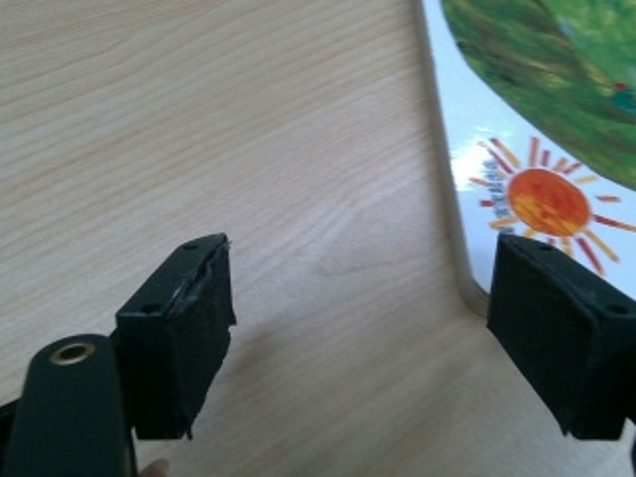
Looking at the book at x=595, y=130 and the spot at x=36, y=400, the one further back is the book at x=595, y=130.
Comparing how far the spot at x=527, y=406 and the spot at x=130, y=259 are from the camera, the nearer is the spot at x=527, y=406.
The spot at x=239, y=297 sits 122 mm from the camera.
